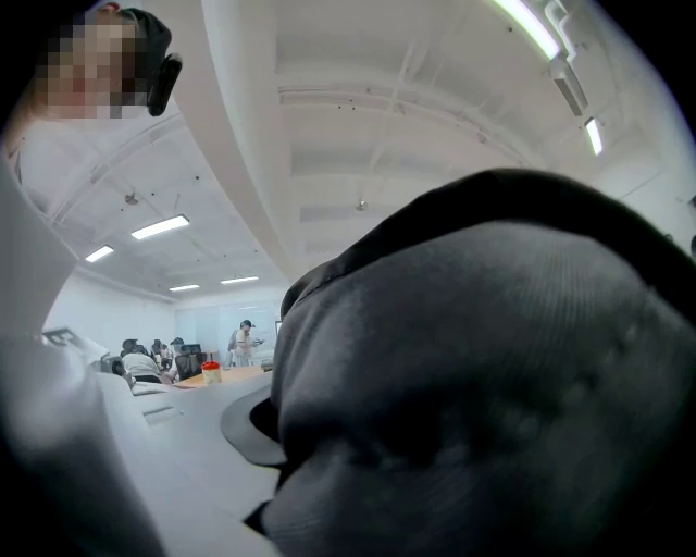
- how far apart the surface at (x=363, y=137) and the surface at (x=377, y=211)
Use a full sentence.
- The direct distance between the surface at (x=363, y=137) and the surface at (x=377, y=211) works out to 1.96 m.
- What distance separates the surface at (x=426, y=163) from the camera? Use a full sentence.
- The surface at (x=426, y=163) has a depth from the camera of 2.42 m.
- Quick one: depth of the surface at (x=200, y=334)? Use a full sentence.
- From the lens, the surface at (x=200, y=334) is about 4.83 m away.
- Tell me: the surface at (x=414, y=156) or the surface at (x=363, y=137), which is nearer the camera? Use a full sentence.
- Weighing the surface at (x=414, y=156) against the surface at (x=363, y=137) for camera distance, the nearer is the surface at (x=363, y=137).
